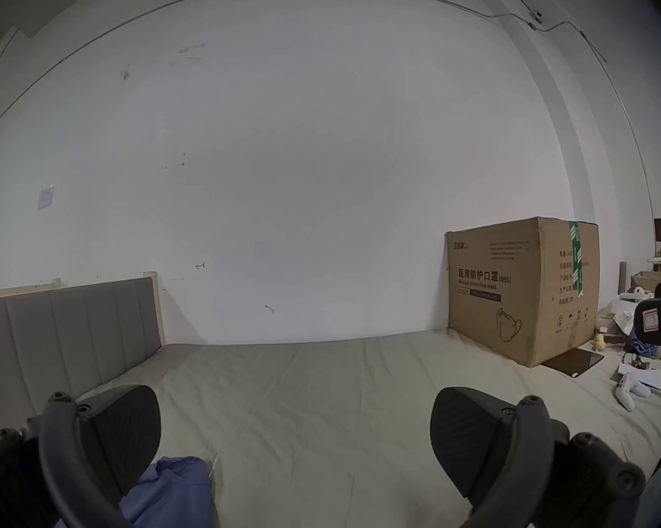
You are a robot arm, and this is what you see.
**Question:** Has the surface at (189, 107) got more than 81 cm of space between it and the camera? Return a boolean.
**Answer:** true

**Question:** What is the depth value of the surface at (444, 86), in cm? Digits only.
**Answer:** 120.9

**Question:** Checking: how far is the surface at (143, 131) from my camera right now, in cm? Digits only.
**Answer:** 101.6

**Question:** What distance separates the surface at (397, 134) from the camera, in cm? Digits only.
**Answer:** 118.2

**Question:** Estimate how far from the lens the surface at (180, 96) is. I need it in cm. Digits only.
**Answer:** 103.8

